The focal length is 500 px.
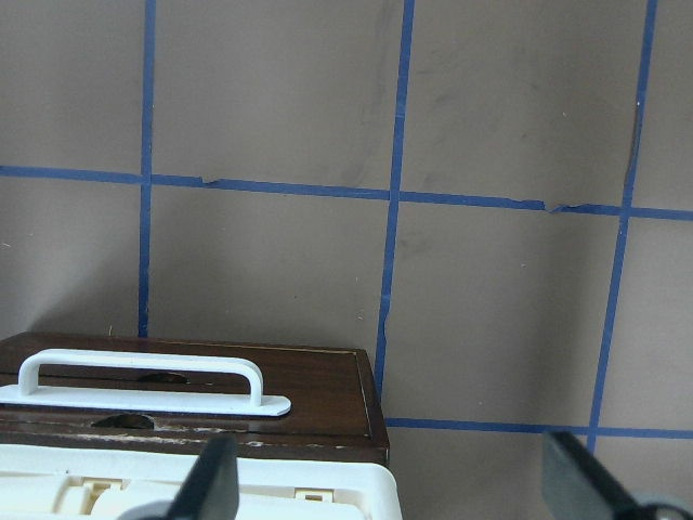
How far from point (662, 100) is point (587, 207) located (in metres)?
0.128

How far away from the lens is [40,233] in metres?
0.491

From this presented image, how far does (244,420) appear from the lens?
0.338 metres

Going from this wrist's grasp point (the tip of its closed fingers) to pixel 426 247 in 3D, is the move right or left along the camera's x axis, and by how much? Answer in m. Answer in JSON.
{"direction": "right", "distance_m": 0.064}

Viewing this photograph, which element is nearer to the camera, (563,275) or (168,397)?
(168,397)

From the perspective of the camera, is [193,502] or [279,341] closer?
[193,502]

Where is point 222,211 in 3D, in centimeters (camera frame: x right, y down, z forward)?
(-12.9, -4.5, 49.5)

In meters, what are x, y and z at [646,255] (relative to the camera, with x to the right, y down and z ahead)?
(0.306, -0.002, 0.519)

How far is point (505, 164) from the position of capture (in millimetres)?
500

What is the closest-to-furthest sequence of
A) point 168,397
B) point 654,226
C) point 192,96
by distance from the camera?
point 168,397
point 192,96
point 654,226

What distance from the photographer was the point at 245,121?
48.5 cm

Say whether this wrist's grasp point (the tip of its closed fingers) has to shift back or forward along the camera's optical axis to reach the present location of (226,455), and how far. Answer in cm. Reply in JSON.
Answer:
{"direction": "back", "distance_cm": 2.7}

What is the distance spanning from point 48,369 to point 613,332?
0.538 meters

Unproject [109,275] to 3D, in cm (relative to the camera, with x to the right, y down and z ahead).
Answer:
(-24.2, 1.9, 49.9)

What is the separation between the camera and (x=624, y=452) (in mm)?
549

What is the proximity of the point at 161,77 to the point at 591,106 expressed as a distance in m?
0.420

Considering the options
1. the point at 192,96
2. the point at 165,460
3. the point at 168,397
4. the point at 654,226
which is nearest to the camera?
the point at 165,460

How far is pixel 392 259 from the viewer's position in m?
0.509

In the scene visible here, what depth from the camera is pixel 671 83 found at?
0.496 meters

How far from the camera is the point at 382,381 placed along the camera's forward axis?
52.6 cm

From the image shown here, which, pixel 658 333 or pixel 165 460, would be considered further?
pixel 658 333

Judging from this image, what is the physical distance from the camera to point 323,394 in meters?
0.394

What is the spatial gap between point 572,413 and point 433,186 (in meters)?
0.288

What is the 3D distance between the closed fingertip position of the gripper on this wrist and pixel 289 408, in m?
0.215

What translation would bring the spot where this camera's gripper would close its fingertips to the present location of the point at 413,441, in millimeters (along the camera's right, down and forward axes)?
(54, 138, 377)

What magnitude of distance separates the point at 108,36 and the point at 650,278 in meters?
0.591

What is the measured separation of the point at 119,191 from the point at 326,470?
0.343 m
